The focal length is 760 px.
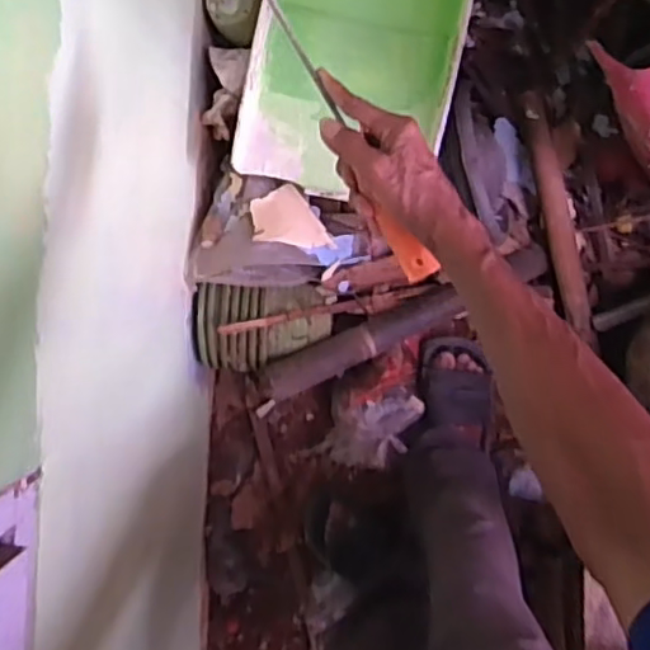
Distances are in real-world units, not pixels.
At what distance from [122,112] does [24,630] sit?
49.4 centimetres

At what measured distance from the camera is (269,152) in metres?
1.05

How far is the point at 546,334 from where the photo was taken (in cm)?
48.8

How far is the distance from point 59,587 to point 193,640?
64.1cm

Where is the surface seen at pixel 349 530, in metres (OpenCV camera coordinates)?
(0.039, 0.318, 1.275)

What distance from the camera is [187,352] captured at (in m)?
1.13

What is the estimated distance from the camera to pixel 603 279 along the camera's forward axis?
124.0 centimetres

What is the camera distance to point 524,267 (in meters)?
1.21

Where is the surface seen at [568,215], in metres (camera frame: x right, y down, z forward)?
(0.377, -0.176, 1.165)

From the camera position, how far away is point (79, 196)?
698 millimetres

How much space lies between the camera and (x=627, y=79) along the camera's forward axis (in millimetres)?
775

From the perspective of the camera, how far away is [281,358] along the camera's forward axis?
45.84 inches

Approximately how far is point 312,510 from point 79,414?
26.07 inches

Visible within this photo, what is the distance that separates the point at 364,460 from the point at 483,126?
563 mm

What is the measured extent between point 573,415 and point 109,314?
513mm

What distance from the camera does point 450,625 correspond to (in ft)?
2.48

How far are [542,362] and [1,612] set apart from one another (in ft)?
1.43

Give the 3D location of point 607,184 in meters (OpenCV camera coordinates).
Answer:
(0.441, -0.225, 1.167)
